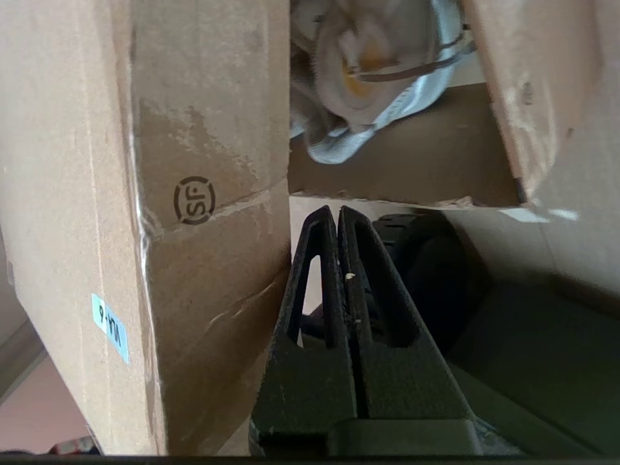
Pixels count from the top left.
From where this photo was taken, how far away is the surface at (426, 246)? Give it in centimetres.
about 43.8 cm

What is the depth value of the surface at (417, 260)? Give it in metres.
about 0.427 m

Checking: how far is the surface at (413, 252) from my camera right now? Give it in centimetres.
about 42.5 cm

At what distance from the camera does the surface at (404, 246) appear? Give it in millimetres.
about 420 mm

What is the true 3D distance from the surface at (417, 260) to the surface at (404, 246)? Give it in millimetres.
about 22 mm

